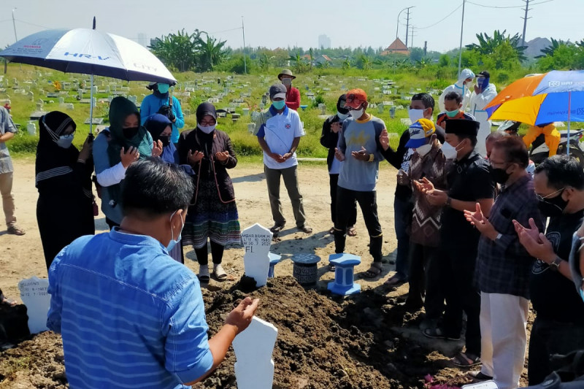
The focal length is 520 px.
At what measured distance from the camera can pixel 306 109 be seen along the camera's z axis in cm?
1984

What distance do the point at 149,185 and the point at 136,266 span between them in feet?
0.94

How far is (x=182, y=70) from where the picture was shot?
5753 centimetres

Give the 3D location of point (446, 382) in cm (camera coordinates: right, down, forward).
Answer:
(111, 135, 373)

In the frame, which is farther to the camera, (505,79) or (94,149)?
(505,79)

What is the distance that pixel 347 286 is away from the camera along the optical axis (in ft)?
17.0

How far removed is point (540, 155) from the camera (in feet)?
22.5

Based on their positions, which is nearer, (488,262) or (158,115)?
(488,262)

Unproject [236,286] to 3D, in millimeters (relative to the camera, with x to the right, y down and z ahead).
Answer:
(-510, 851, 4793)

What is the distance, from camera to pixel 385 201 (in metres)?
8.40

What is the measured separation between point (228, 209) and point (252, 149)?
6.54 meters

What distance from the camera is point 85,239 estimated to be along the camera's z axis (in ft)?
6.30

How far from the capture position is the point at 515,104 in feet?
15.3

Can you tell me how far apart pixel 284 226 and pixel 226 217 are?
79.9 inches

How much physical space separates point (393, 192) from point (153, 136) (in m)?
5.08

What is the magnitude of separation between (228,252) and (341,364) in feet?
10.1

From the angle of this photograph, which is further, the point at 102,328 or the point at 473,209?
the point at 473,209

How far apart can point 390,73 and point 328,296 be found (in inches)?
1589

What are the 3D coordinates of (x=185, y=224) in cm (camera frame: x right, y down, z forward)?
(-107, 30, 523)

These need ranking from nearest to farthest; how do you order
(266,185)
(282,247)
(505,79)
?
1. (282,247)
2. (266,185)
3. (505,79)

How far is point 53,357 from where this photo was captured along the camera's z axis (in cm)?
381

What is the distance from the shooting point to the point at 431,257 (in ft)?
14.3

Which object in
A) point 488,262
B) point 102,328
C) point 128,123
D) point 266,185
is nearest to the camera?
point 102,328
